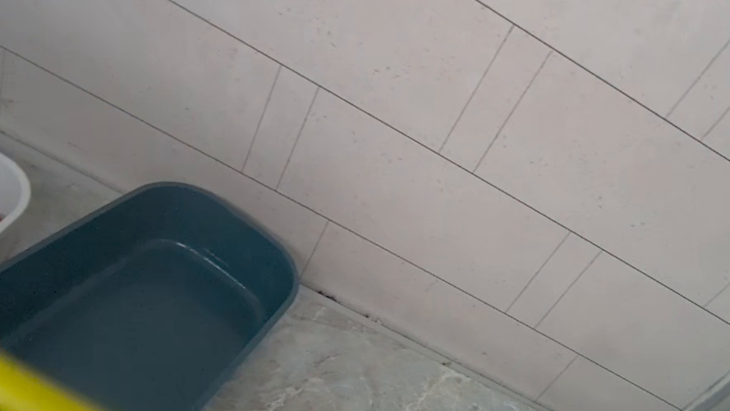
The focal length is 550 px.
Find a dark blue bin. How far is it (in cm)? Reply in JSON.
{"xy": [135, 306], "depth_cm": 47.5}
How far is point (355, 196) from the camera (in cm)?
55.4
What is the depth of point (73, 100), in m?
0.537
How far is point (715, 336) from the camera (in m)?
0.583
